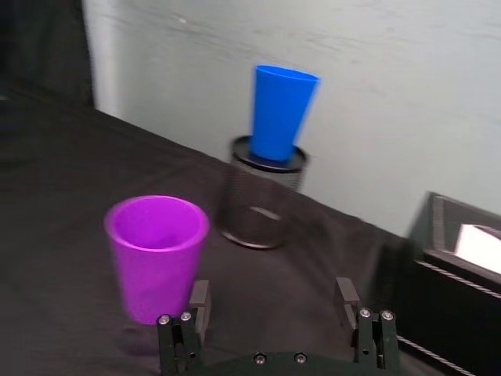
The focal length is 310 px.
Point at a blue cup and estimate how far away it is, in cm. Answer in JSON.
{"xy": [284, 90], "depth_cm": 26.7}
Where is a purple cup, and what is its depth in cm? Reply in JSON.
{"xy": [157, 233], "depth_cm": 24.4}
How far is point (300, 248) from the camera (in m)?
0.346
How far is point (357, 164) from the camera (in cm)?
69.4
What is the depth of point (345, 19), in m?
0.604
